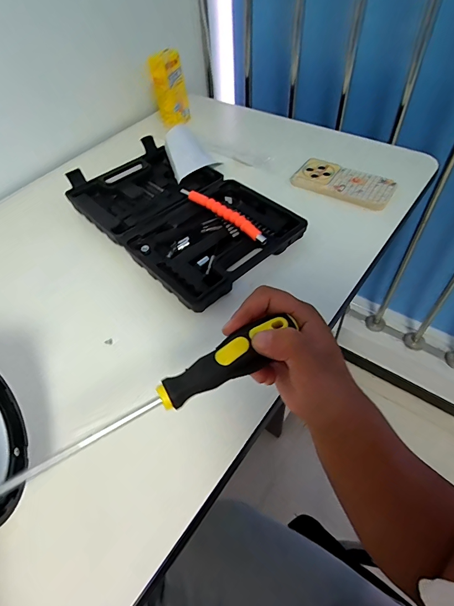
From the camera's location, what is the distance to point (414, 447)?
114.5 cm

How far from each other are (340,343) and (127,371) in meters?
0.937

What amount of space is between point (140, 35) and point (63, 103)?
0.819ft

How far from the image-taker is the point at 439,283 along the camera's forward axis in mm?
1007

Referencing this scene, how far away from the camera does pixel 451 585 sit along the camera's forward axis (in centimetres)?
23.7

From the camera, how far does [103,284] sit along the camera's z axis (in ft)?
1.650

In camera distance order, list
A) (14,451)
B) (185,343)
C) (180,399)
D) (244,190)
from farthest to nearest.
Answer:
(244,190) → (185,343) → (14,451) → (180,399)

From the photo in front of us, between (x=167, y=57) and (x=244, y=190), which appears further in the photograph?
(x=167, y=57)

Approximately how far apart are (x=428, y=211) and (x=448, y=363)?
49.9 centimetres

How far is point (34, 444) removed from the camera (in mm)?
362

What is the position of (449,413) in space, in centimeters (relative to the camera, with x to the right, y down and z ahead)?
(69.6, 34.5, 111.8)

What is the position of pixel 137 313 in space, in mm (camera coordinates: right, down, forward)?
(-117, 14, 469)

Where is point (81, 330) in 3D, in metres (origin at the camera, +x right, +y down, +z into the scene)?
(-0.189, 0.036, 0.464)

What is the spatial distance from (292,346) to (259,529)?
1.237 feet

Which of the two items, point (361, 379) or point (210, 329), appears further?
point (361, 379)

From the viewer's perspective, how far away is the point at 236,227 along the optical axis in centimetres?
50.0

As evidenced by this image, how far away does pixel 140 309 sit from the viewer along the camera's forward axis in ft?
1.544

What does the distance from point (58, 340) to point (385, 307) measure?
102.4 centimetres

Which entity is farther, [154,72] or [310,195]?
[154,72]

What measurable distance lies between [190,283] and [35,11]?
785 millimetres

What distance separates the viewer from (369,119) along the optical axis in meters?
0.811

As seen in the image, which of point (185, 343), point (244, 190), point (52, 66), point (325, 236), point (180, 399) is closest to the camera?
point (180, 399)

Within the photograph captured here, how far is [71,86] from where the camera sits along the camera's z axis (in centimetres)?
88.2
